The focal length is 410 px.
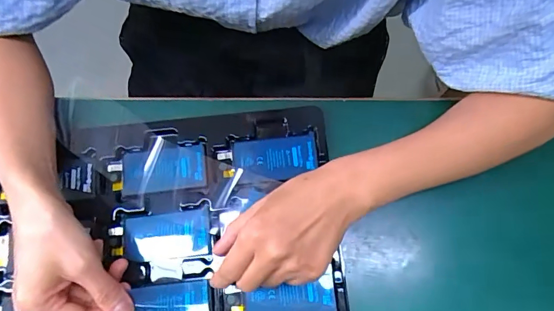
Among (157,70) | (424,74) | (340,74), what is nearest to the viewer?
(157,70)

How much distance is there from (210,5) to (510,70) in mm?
263

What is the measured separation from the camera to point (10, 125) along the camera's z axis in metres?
0.349

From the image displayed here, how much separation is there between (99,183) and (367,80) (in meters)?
0.416

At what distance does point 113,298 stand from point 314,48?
350 millimetres

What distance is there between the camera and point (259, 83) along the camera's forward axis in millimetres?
526

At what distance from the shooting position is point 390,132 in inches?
15.42

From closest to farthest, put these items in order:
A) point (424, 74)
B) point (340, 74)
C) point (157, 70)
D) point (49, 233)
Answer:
point (49, 233)
point (157, 70)
point (340, 74)
point (424, 74)

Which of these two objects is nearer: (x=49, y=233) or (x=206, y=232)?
(x=49, y=233)

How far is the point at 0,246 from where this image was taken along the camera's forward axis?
0.383 metres

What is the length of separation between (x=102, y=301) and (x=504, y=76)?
14.64 inches

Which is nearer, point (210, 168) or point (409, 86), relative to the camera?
point (210, 168)

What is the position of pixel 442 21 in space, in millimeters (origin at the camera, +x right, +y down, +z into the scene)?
(135, -110, 331)

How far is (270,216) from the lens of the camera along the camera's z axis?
32.0 cm

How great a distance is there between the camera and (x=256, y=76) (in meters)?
0.527

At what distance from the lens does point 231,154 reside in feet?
1.318

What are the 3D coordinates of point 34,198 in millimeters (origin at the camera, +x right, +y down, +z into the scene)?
(-189, 34, 318)

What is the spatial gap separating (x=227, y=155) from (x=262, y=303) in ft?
0.470

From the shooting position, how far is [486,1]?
0.992 ft

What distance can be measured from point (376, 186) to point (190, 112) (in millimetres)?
194

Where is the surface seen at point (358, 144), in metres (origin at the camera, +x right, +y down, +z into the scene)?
(0.079, -0.011, 0.397)

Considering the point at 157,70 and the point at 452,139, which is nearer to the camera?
the point at 452,139

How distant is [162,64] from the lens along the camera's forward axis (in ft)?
1.715
